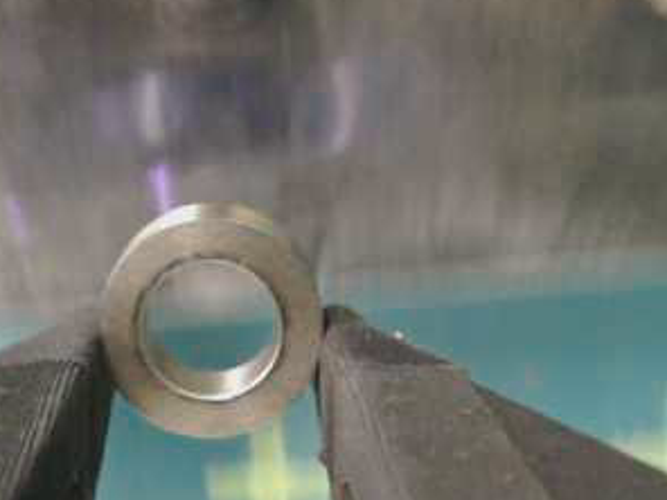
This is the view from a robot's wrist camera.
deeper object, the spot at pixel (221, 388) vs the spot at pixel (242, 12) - the spot at pixel (242, 12)
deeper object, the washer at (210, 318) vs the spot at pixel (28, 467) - the washer at (210, 318)
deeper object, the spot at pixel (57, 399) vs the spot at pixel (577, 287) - the spot at pixel (577, 287)
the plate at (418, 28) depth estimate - 23 centimeters
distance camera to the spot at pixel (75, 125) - 22 centimeters
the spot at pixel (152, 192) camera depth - 22 centimeters
